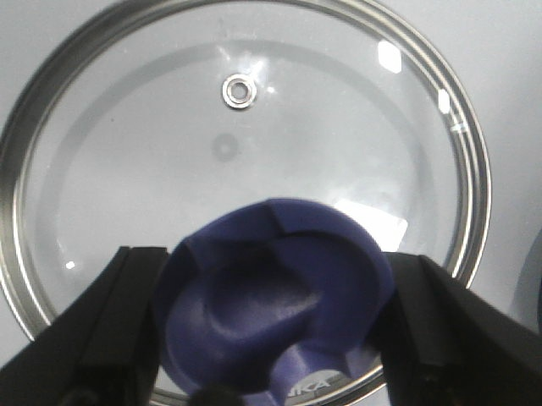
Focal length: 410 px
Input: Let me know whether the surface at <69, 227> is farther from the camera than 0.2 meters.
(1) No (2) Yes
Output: 1
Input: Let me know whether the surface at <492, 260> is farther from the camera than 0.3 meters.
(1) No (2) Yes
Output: 1
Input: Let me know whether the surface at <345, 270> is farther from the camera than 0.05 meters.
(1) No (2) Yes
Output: 2
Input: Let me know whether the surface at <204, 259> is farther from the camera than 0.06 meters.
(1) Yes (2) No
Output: 1
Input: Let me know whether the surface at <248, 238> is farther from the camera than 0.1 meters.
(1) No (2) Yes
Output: 1
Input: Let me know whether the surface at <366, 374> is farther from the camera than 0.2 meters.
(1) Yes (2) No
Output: 2
